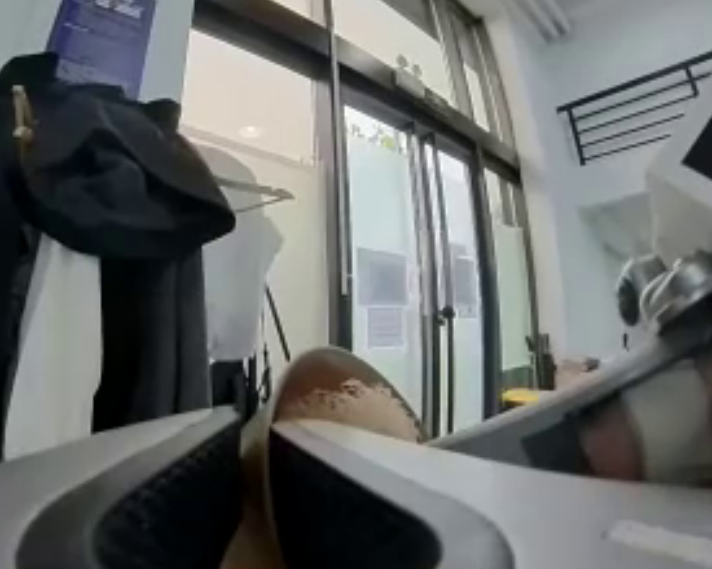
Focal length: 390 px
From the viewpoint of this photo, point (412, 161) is 2672 millimetres away.
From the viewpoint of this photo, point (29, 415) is 402 millimetres away.
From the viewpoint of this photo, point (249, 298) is 890 millimetres away.
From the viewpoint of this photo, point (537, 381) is 3483 millimetres away.
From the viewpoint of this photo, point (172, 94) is 1019 millimetres away.
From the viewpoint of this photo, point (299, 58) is 1977 millimetres away.
